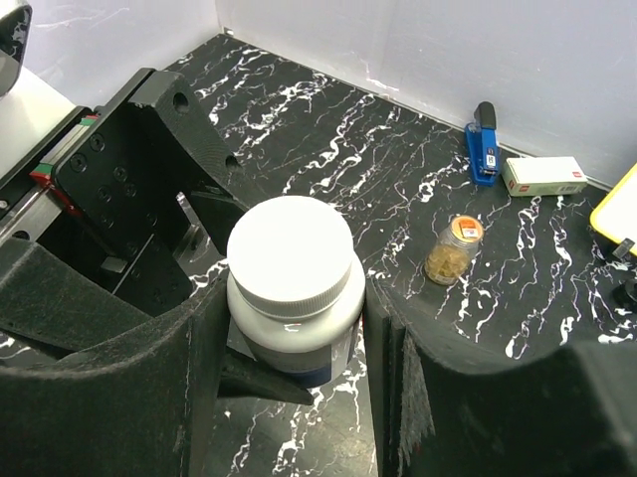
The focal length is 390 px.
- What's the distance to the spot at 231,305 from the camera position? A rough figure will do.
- 14 cm
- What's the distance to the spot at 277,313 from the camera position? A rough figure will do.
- 12 cm
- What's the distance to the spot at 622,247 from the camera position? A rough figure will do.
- 53 cm
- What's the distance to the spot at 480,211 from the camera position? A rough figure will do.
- 60 cm
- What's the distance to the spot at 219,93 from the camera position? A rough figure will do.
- 73 cm
